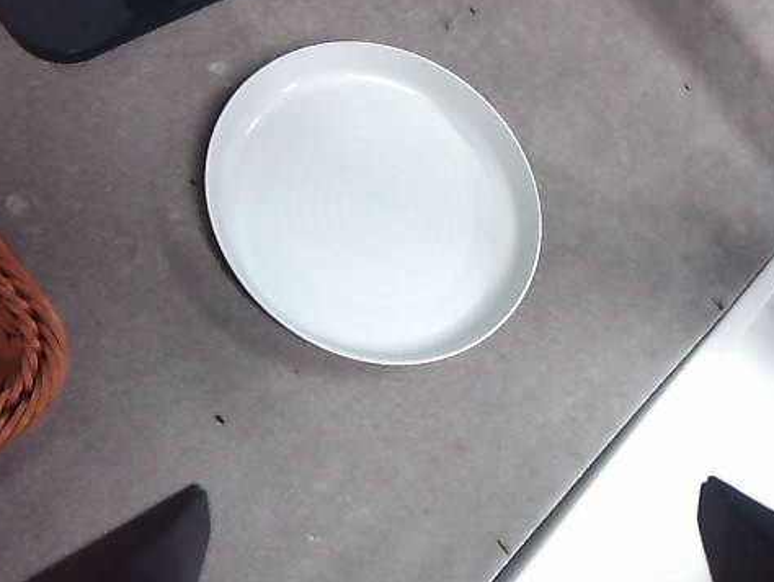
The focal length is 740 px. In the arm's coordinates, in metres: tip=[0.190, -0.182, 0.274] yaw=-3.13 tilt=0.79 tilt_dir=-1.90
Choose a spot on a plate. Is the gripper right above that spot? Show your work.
Plate: at (376, 216)
Spot straight below the gripper: (288, 575)
Offset right in the image ≈ 0.030 m
Offset up in the image ≈ 0.189 m
Image right, in the arm's axes = (cos(yaw), sin(yaw)) = (cos(-3.13), sin(-3.13)) = (-1.000, -0.012)
Image up, in the arm's axes = (-sin(yaw), cos(yaw)) = (0.012, -1.000)
Move = offset right × image right + offset up × image up = 0.030 × (-1.000, -0.012) + 0.189 × (0.012, -1.000) = (-0.028, -0.189) m
New position = tip + move = (0.190, -0.182) + (-0.028, -0.189) = (0.162, -0.371) m
Length of the move = √((-0.028)² + (-0.189)²) = 0.191 m
Lined up (within 0.02 m)? 0.191 ≥ 0.02, so no
